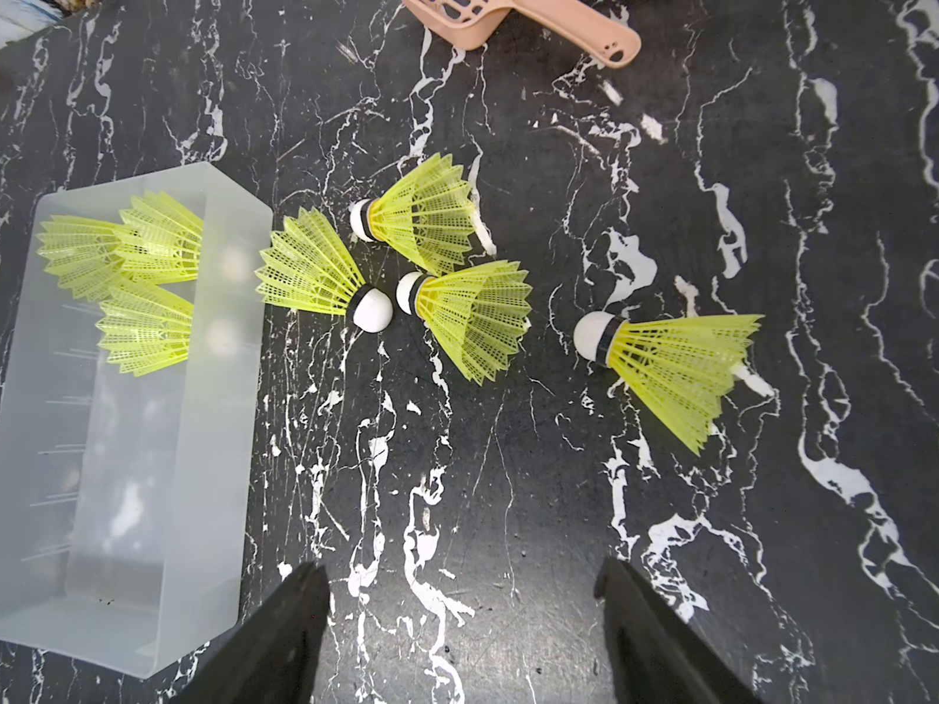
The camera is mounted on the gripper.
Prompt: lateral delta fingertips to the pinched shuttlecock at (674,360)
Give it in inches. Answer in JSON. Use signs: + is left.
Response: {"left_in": -3.7}

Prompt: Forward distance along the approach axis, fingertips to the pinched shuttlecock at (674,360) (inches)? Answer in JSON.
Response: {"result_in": 3.8}

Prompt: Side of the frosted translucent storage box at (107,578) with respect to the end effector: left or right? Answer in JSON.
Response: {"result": "left"}

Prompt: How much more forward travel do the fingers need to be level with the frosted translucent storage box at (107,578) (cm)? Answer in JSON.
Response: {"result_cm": 13.8}

